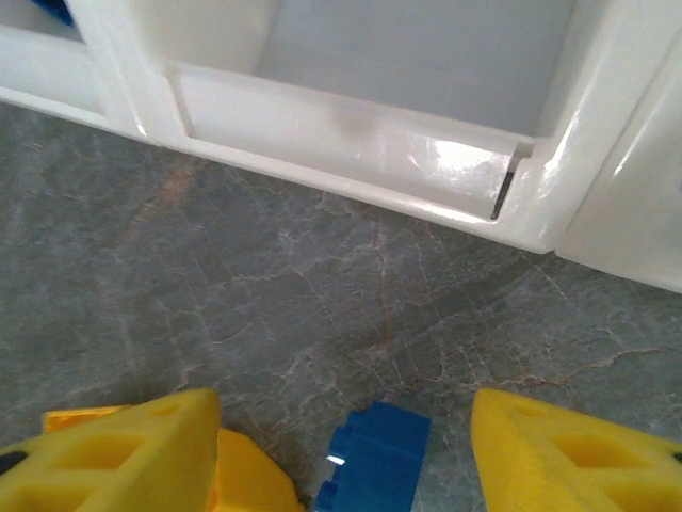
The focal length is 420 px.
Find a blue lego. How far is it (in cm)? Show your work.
Position in the image: (375, 461)
Edge pixels: (328, 451), (419, 475)
Size in pixels = sqrt((419 - 328)**2 + (475 - 451)**2) = 94 px
Real size ~ 2.5 cm
Depth = focal length * real size / size in pixels = 420 * 2.5 / 94 = 11.2 cm
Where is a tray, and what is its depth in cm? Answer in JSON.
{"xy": [352, 139], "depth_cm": 10.2}
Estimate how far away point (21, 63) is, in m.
0.135
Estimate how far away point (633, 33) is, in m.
0.062
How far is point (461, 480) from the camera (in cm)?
12.8
